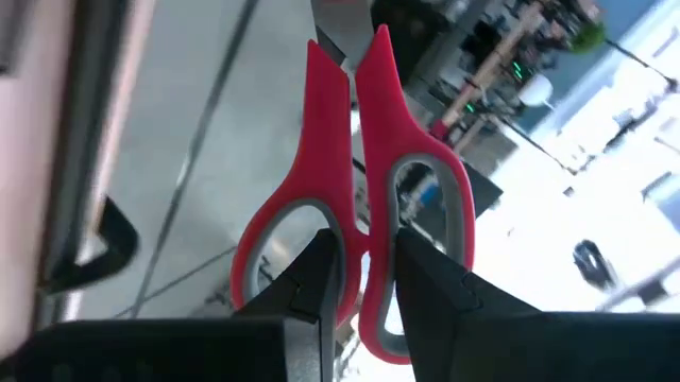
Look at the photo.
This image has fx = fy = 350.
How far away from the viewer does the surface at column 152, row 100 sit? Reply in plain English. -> The distance between the lens and the surface at column 152, row 100 is 1.34 meters.
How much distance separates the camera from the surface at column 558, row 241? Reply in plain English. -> The photo places the surface at column 558, row 241 at a depth of 3.52 meters.
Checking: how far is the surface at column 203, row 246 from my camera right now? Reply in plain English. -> The surface at column 203, row 246 has a depth from the camera of 2.65 meters.
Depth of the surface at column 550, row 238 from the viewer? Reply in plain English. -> Seen from the camera, the surface at column 550, row 238 lies at a depth of 3.56 meters.
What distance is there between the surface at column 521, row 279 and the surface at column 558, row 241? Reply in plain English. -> As the crow flies, the surface at column 521, row 279 to the surface at column 558, row 241 is 0.56 meters.
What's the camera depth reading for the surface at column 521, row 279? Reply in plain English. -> From the lens, the surface at column 521, row 279 is about 3.74 meters away.
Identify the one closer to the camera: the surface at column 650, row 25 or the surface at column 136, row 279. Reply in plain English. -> Comparing how far the surface at column 650, row 25 and the surface at column 136, row 279 are from the camera, the nearer is the surface at column 136, row 279.
